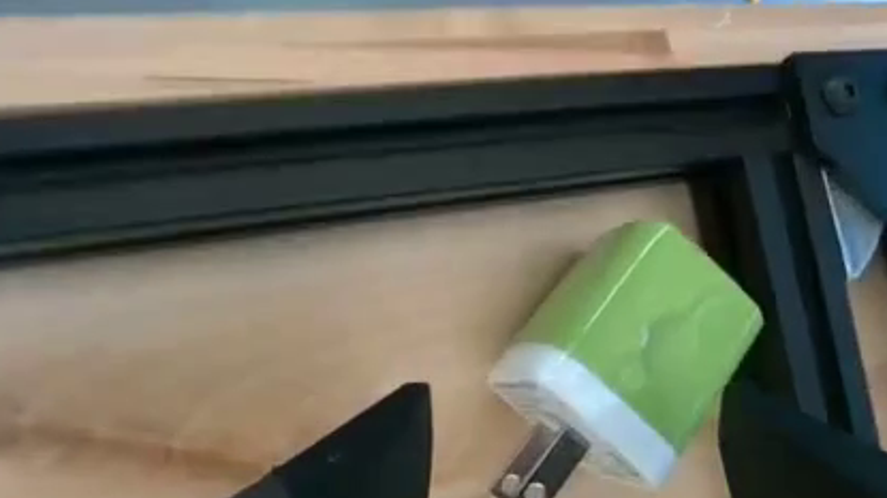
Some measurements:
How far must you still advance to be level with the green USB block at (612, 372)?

Approx. 8 millimeters

